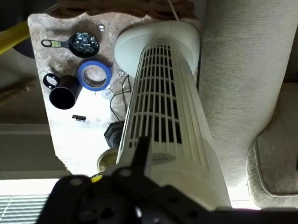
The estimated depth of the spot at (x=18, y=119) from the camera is 163.2 cm.
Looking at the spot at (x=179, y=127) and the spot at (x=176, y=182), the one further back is the spot at (x=179, y=127).
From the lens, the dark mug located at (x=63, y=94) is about 91.9 cm away.
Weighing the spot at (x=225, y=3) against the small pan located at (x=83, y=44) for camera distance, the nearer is the spot at (x=225, y=3).
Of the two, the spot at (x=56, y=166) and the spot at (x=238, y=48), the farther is the spot at (x=56, y=166).
